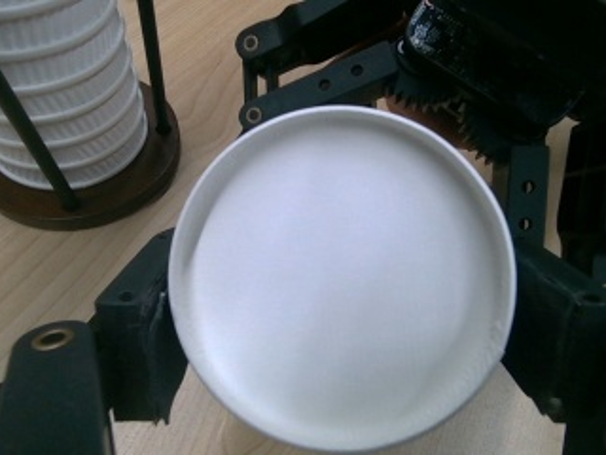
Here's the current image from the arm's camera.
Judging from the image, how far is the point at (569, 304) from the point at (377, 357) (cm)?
Around 3.2cm, point to point.
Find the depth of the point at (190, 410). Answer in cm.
Its depth is about 16.8cm.
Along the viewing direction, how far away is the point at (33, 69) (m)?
About 0.144m from the camera.
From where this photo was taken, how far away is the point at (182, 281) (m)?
Looks like 0.074m.
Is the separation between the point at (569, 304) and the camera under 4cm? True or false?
False.
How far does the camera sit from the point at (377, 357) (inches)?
Maybe 2.8in.
